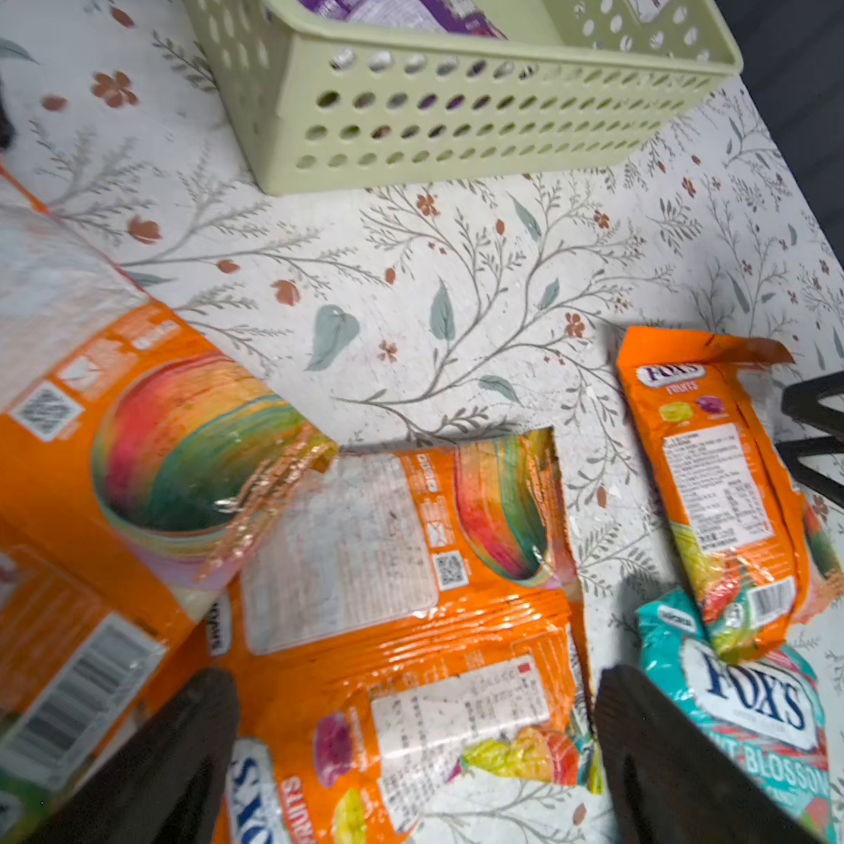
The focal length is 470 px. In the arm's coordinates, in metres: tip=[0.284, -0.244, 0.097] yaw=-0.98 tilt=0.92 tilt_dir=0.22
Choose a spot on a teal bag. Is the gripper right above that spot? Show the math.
Teal bag: pixel (755, 705)
Going straight down, the gripper lands at: (328, 664)
Gap right in the image ≈ 0.200 m
Gap up in the image ≈ -0.025 m
Image right, in the arm's axes = (cos(yaw), sin(yaw)) = (cos(-0.98), sin(-0.98)) = (0.557, -0.830)
Image up, in the arm's axes = (-sin(yaw), cos(yaw)) = (0.830, 0.557)
Move = gap right × image right + gap up × image up = 0.200 × (0.557, -0.830) + (-0.025) × (0.830, 0.557) = (0.091, -0.180) m
Goal = tip + move = (0.284, -0.244) + (0.091, -0.180) = (0.375, -0.424) m
Distance to move = √(0.091² + (-0.180)²) = 0.202 m
Lined up (within 0.02 m)? 0.202 ≥ 0.02, so no
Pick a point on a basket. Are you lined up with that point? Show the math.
Basket: pixel (356, 103)
Going straight down, the gripper lands at: (328, 664)
Gap right in the image ≈ -0.010 m (measured parallel to the ground, though from here the point appears right of the landing spot)
Gap up in the image ≈ 0.181 m
Image right, in the arm's axes = (cos(yaw), sin(yaw)) = (cos(-0.98), sin(-0.98)) = (0.557, -0.830)
Image up, in the arm's axes = (-sin(yaw), cos(yaw)) = (0.830, 0.557)
Move = gap right × image right + gap up × image up = -0.010 × (0.557, -0.830) + 0.181 × (0.830, 0.557) = (0.145, 0.109) m
Goal = tip + move = (0.284, -0.244) + (0.145, 0.109) = (0.429, -0.135) m
Distance to move = √(0.145² + 0.109²) = 0.181 m
Lined up (within 0.02 m)? 0.181 ≥ 0.02, so no
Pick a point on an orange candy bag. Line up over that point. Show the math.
Orange candy bag: pixel (750, 537)
Going straight down, the gripper lands at: (328, 664)
Gap right in the image ≈ 0.212 m
Gap up in the image ≈ 0.045 m
Image right, in the arm's axes = (cos(yaw), sin(yaw)) = (cos(-0.98), sin(-0.98)) = (0.557, -0.830)
Image up, in the arm's axes = (-sin(yaw), cos(yaw)) = (0.830, 0.557)
Move = gap right × image right + gap up × image up = 0.212 × (0.557, -0.830) + 0.045 × (0.830, 0.557) = (0.155, -0.151) m
Goal = tip + move = (0.284, -0.244) + (0.155, -0.151) = (0.439, -0.395) m
Distance to move = √(0.155² + (-0.151)²) = 0.216 m
Lined up before the move (within 0.02 m)? 0.216 ≥ 0.02, so no
